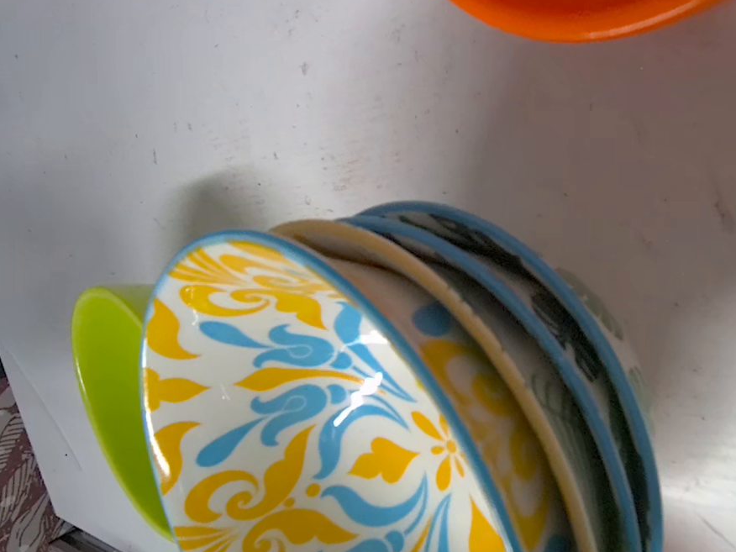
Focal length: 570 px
From the viewpoint of this photo, point (54, 475) is 660 mm away.
Point (50, 83) sits deeper in the scene than point (227, 8), by 152 mm.
Relative to the top floral bowl at (324, 462), point (92, 33) is further back by 188 mm.
Relative to the camera, point (289, 26) sits at a depth of 238 mm.
The camera sees point (233, 402) at a depth of 168 mm.
The image puts point (263, 363) at a depth of 165 mm.
The segment joining point (54, 475) and the top floral bowl at (324, 462) has a length of 579 mm.
